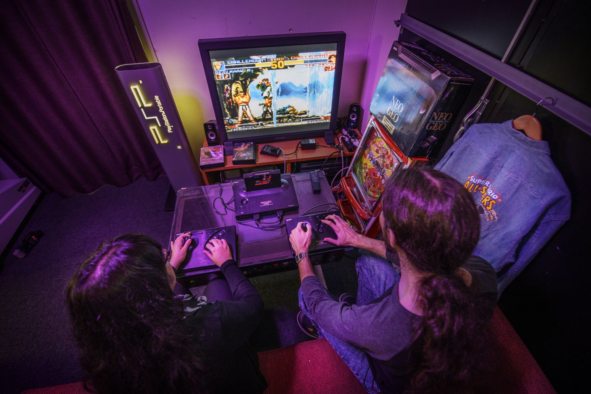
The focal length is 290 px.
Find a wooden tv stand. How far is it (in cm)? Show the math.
Pixel: (272, 160)
Opposite edges: (199, 170), (353, 152)
Apparent span = √((353 − 199)² + (170 − 152)²) = 155 px
True span ≈ 94.8 cm
Distance = focal length × true span ÷ apparent span = 290 × 94.8 ÷ 155 = 177.4 cm
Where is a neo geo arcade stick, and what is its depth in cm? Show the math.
Pixel: (200, 244)
Opposite edges: (177, 270), (235, 227)
Apparent span = √((235 − 177)² + (270 − 227)²) = 72 px
True span ≈ 28.3 cm
Distance = focal length × true span ÷ apparent span = 290 × 28.3 ÷ 72 = 114.0 cm
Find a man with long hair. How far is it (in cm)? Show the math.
Pixel: (410, 300)
Opposite edges: (392, 391), (426, 167)
Apparent span = √((426 − 392)² + (391 − 167)²) = 227 px
True span ≈ 62.1 cm
Distance = focal length × true span ÷ apparent span = 290 × 62.1 ÷ 227 = 79.3 cm
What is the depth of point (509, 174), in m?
0.908
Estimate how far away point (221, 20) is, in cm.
159.4
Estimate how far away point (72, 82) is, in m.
1.708
